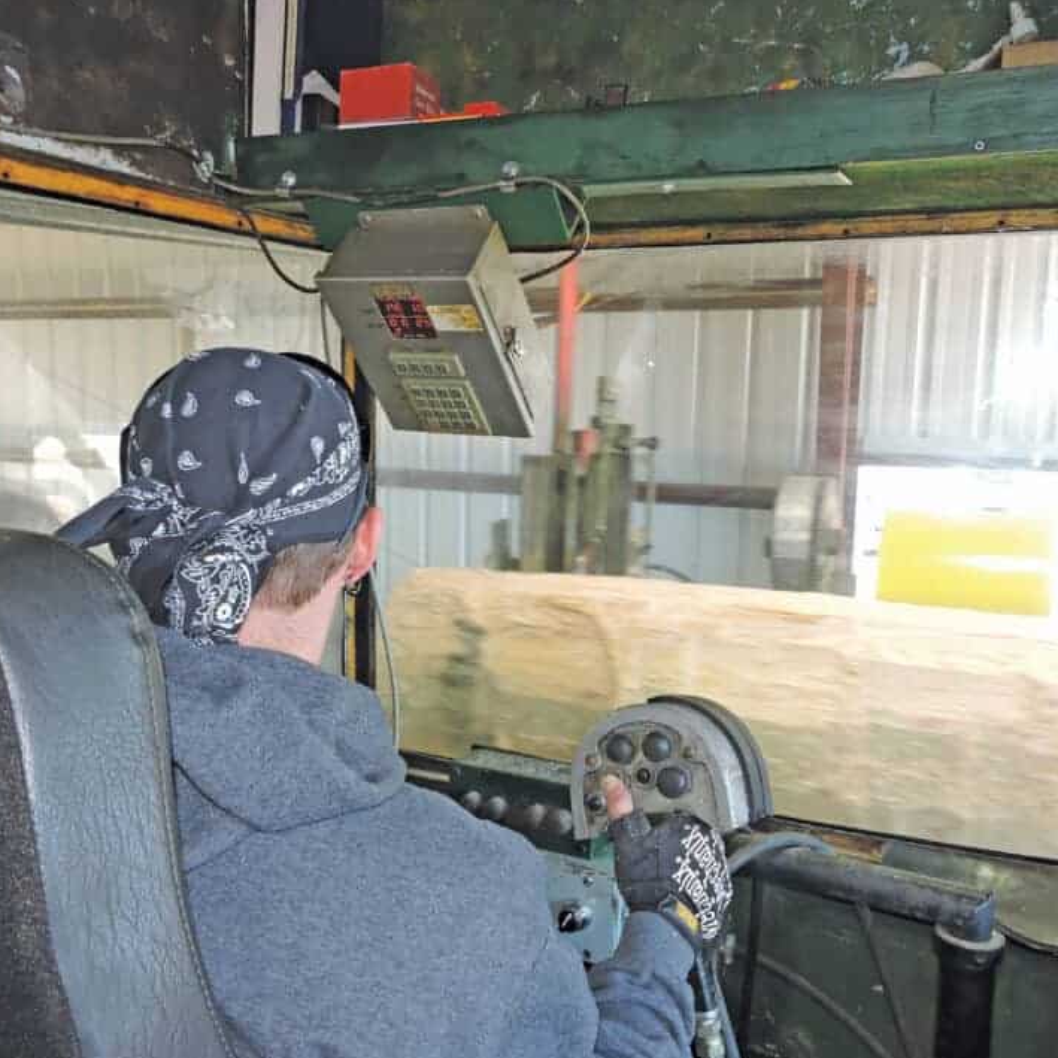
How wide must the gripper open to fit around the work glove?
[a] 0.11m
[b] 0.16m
a

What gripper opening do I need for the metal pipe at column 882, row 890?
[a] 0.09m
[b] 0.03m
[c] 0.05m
c

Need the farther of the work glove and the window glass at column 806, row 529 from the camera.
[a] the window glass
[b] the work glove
a

